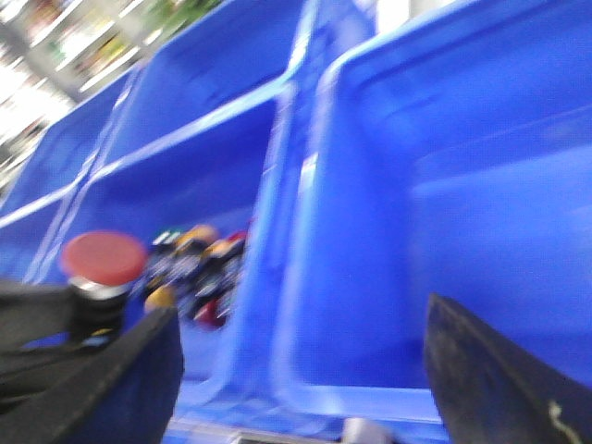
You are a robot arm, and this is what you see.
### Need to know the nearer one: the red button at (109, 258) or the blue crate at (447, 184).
red button

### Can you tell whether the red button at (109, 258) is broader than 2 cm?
Yep

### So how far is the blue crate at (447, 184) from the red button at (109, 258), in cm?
37

